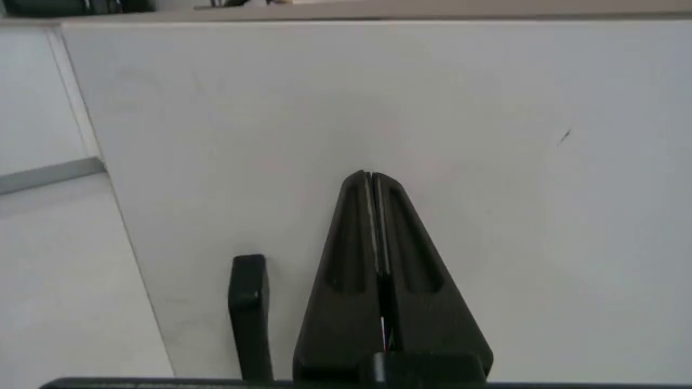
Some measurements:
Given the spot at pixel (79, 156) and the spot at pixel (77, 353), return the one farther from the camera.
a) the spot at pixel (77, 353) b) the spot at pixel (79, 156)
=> b) the spot at pixel (79, 156)
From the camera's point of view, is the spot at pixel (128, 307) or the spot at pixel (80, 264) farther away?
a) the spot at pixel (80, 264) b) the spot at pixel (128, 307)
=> a) the spot at pixel (80, 264)
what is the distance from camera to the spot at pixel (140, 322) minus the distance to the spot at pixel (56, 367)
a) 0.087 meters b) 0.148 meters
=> b) 0.148 meters
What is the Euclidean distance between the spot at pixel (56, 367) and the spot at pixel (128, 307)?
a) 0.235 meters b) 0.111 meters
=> a) 0.235 meters
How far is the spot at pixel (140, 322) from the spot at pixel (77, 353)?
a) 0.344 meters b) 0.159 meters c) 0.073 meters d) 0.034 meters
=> b) 0.159 meters
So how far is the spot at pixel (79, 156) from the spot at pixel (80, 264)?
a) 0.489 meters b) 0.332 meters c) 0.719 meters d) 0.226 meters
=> c) 0.719 meters
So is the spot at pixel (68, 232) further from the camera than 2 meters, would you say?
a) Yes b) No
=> b) No
